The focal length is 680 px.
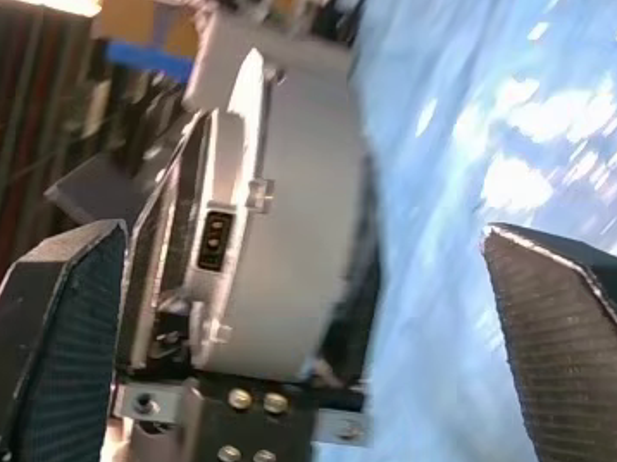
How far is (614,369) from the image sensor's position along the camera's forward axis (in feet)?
0.248

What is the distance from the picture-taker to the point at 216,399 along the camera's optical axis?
0.504ft

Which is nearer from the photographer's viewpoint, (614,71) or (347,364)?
(347,364)

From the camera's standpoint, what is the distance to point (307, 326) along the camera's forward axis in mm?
152

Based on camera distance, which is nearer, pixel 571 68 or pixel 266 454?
pixel 266 454

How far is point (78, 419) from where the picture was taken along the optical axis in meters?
0.077

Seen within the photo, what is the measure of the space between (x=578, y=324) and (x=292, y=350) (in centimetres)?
8.2

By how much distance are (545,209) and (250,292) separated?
6.72 inches

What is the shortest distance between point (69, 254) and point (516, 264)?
0.060m

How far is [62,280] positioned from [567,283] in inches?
2.31

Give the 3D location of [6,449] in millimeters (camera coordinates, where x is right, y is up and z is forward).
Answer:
(-27, -20, 60)

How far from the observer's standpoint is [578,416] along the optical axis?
0.272ft

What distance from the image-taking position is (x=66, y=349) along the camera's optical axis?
73mm

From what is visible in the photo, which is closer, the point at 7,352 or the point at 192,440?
the point at 7,352

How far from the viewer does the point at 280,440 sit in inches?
6.26

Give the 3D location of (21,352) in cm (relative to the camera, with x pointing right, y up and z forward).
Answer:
(-2.9, -1.2, 6.6)

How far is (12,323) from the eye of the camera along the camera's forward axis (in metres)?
0.069
